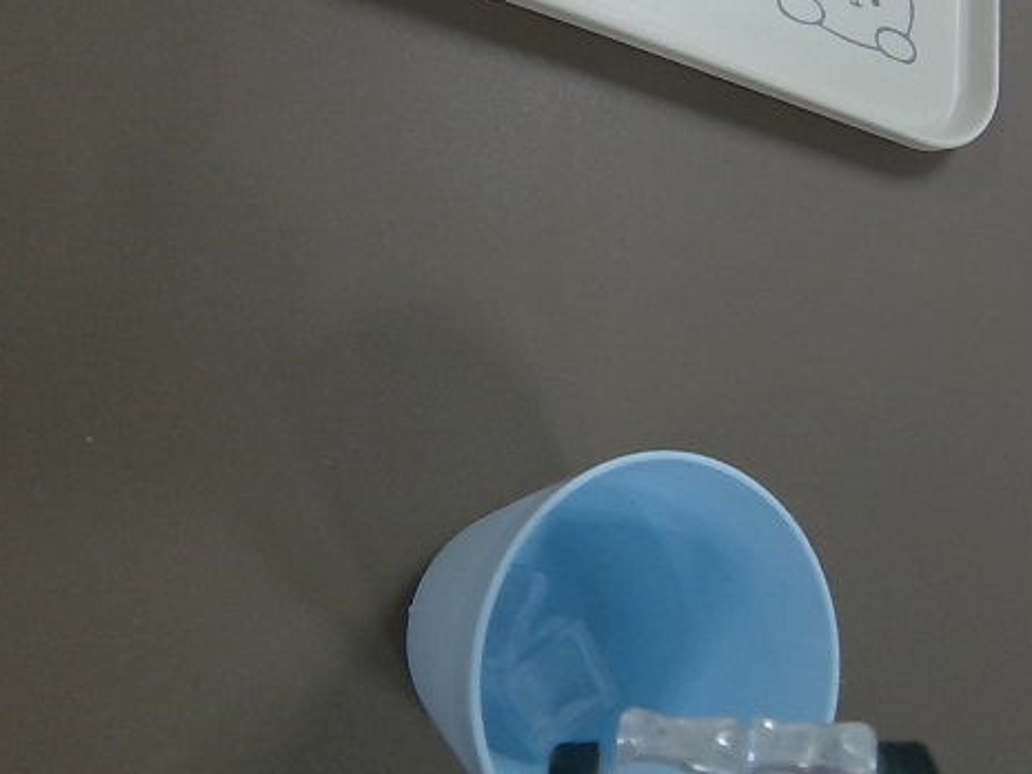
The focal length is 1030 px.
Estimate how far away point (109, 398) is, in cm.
23.0
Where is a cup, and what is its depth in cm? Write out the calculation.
Pixel: (649, 584)
Opposite edges: (406, 646), (819, 572)
Apparent span = √((819 - 406)² + (646 - 572)²) = 420 px
Physical span ≈ 9.5 cm
Distance from the camera = focal length × physical span / apparent span = 1030 × 9.5 / 420 = 23.3 cm
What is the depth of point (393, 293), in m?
0.266
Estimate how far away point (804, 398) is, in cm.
31.7
